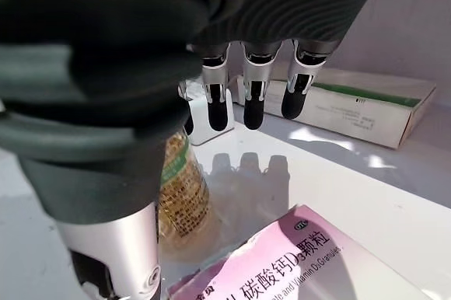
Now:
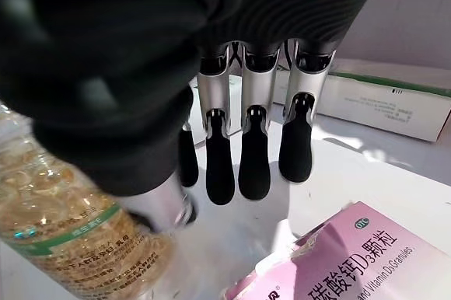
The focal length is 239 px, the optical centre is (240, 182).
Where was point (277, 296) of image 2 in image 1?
[212, 290]
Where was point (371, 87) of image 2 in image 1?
[338, 96]
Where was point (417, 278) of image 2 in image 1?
[340, 275]
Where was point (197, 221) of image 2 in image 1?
hidden
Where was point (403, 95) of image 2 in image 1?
[365, 104]
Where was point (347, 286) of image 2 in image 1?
[275, 281]
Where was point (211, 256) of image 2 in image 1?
[173, 256]
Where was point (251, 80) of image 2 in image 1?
moved
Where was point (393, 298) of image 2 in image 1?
[314, 292]
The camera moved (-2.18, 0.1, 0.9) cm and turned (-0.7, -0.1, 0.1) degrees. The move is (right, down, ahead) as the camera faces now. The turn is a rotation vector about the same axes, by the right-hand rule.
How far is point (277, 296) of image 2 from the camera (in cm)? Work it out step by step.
Same point in image 1: (212, 290)
Lens distortion: small
Without the rotation = (212, 290) rotated by (0.7, 0.1, -0.1) degrees = (213, 287)
Shift in x = 213 - 277 = -64 px
Pixels from centre = 213 - 240 = -27 px
Depth = (focal length * move right - pixels from centre * move ahead) / shift = (239 * (-2.18) - (-27) * 0.9) / (-64) = (-521.02 - (-24.3)) / (-64) = -496.72 / (-64) = 7.8 cm
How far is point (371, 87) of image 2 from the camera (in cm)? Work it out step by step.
Same point in image 1: (338, 96)
Lens distortion: small
Without the rotation = (338, 96) rotated by (0.7, 0.1, -0.1) degrees = (339, 92)
Shift in x = 339 - 371 = -32 px
Pixels from centre = 339 - 240 = 99 px
Depth = (focal length * move right - pixels from centre * move ahead) / shift = (239 * (-2.18) - 99 * 0.9) / (-32) = (-521.02 - 89.1) / (-32) = -610.12 / (-32) = 19.1 cm
